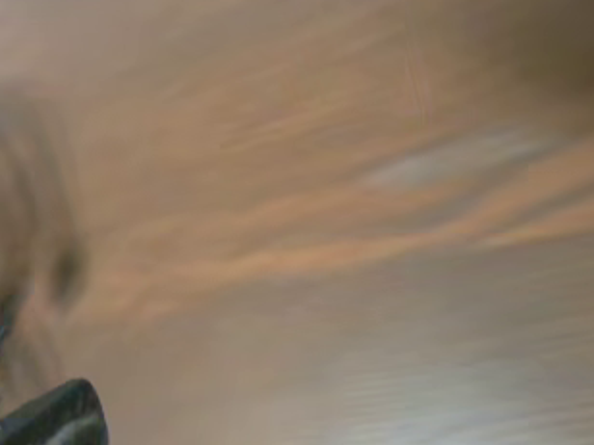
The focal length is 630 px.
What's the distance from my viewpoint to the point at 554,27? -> approx. 27.8 cm
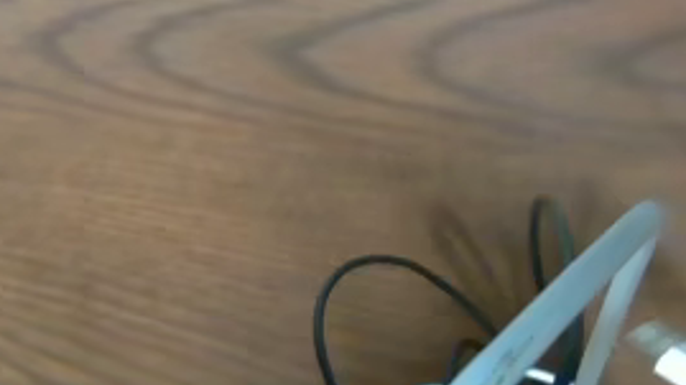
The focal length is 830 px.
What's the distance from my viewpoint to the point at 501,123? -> approx. 50.3 cm
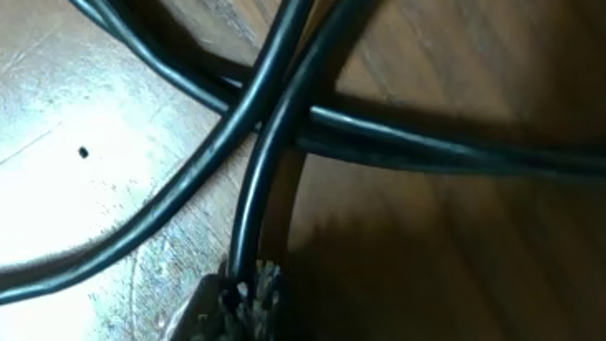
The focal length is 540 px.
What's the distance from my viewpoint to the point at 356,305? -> approx. 9.9 cm
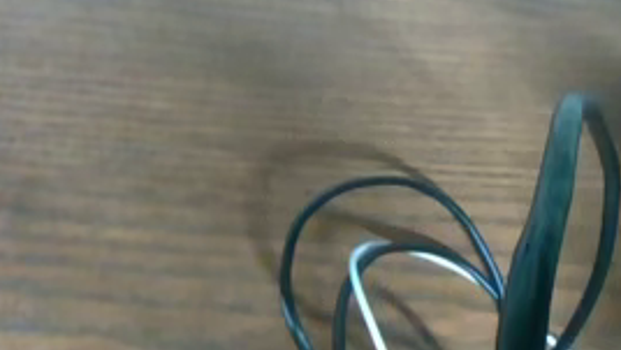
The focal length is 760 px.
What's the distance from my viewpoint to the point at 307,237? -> approx. 36.3 cm
